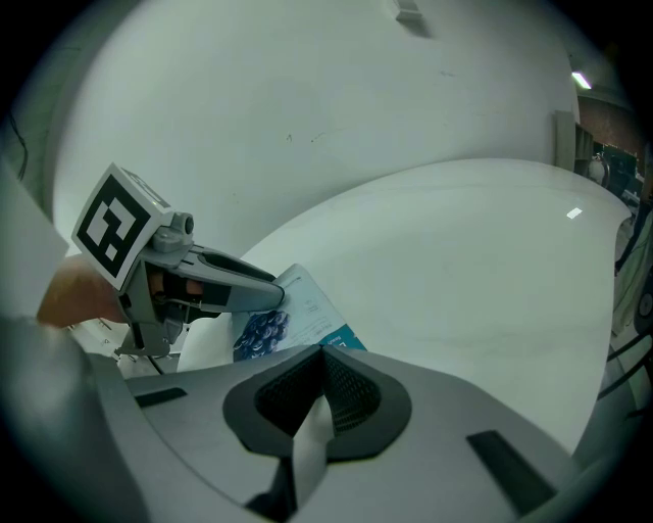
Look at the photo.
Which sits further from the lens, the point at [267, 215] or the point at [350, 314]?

the point at [267, 215]

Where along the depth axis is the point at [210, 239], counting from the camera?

The camera is 53.2 centimeters from the point at [210, 239].

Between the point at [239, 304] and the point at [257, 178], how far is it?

Just about 45.6 centimeters.

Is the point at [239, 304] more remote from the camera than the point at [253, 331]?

No

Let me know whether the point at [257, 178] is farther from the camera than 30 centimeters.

Yes

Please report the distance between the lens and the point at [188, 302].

I'd estimate 10.7 centimeters.

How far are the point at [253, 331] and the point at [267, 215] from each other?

I get 44.5 centimeters.

